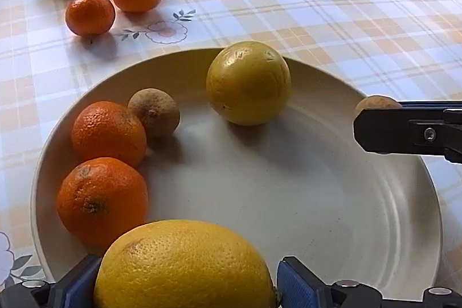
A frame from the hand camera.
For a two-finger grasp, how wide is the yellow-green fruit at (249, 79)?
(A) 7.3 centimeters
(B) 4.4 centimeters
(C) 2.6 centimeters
(B) 4.4 centimeters

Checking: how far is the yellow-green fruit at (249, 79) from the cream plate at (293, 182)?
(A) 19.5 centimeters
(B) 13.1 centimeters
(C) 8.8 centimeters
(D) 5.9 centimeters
(D) 5.9 centimeters

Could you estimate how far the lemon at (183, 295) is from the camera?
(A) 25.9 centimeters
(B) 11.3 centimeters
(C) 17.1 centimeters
(B) 11.3 centimeters

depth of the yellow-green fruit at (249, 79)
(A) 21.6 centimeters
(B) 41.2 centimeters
(A) 21.6 centimeters

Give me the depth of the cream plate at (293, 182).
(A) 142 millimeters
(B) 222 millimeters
(B) 222 millimeters

